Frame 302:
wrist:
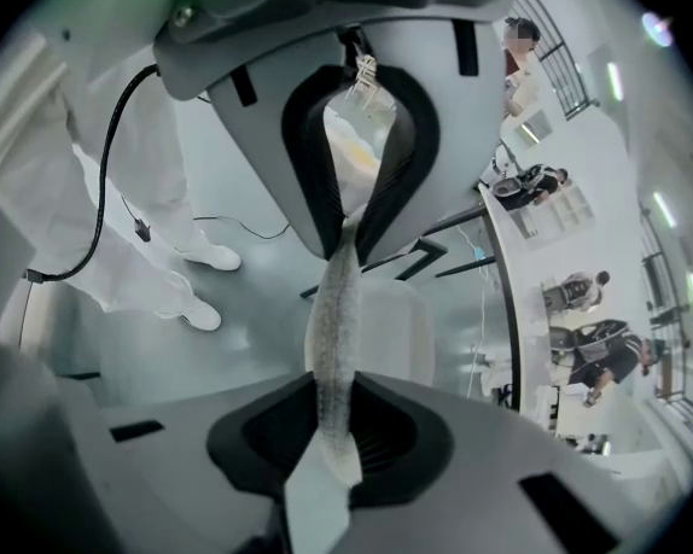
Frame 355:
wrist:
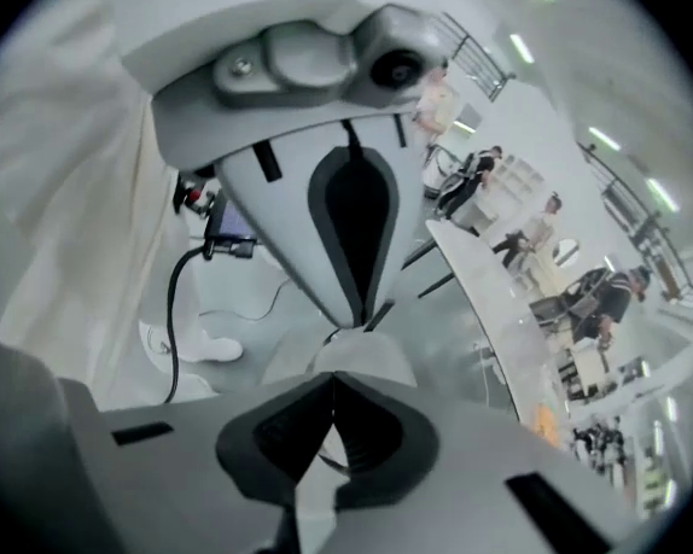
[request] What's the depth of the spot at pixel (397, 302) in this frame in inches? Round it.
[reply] 60
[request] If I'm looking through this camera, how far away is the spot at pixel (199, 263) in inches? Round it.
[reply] 39
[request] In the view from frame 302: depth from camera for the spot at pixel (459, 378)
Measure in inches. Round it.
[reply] 51
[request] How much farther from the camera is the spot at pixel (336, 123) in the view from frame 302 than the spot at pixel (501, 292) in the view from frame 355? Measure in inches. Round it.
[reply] 16
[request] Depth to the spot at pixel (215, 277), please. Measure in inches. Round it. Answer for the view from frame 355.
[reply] 39
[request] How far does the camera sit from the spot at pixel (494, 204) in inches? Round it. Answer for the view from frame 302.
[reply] 24
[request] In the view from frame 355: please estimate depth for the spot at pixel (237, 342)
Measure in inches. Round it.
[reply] 32
